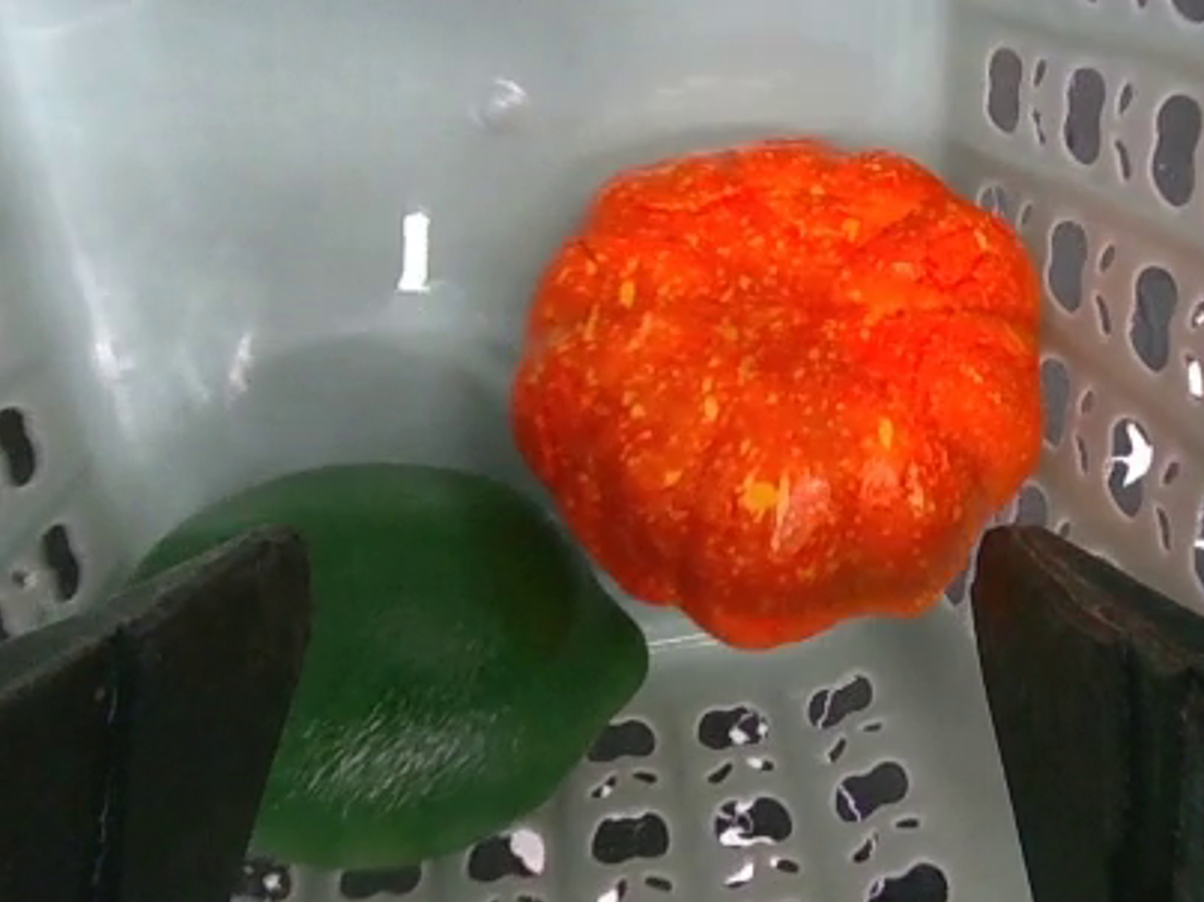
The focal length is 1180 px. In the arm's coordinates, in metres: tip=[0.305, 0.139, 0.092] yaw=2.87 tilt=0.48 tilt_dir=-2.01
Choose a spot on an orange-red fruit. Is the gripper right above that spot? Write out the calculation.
Orange-red fruit: pixel (781, 383)
Spot straight below the gripper: (637, 502)
Error right in the image ≈ 0.021 m
Error up in the image ≈ 0.015 m
Image right, in the arm's axes = (cos(yaw), sin(yaw)) = (cos(2.87), sin(2.87)) = (-0.963, 0.268)
Image up, in the arm's axes = (-sin(yaw), cos(yaw)) = (-0.268, -0.963)
Move = error right × image right + error up × image up = 0.021 × (-0.963, 0.268) + 0.015 × (-0.268, -0.963) = (-0.024, -0.009) m
Goal = tip + move = (0.305, 0.139) + (-0.024, -0.009) = (0.281, 0.130) m
Distance to move = √((-0.024)² + (-0.009)²) = 0.026 m
Lined up (within 0.02 m)? 0.026 ≥ 0.02, so no
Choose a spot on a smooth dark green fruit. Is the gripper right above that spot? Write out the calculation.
Smooth dark green fruit: pixel (422, 655)
Spot straight below the gripper: (637, 502)
Error right in the image ≈ -0.032 m
Error up in the image ≈ -0.032 m
Image right, in the arm's axes = (cos(yaw), sin(yaw)) = (cos(2.87), sin(2.87)) = (-0.963, 0.268)
Image up, in the arm's axes = (-sin(yaw), cos(yaw)) = (-0.268, -0.963)
Move = error right × image right + error up × image up = -0.032 × (-0.963, 0.268) + (-0.032) × (-0.268, -0.963) = (0.039, 0.022) m
Goal = tip + move = (0.305, 0.139) + (0.039, 0.022) = (0.344, 0.161) m
Distance to move = √(0.039² + 0.022²) = 0.045 m
Lined up (within 0.02 m)? 0.045 ≥ 0.02, so no
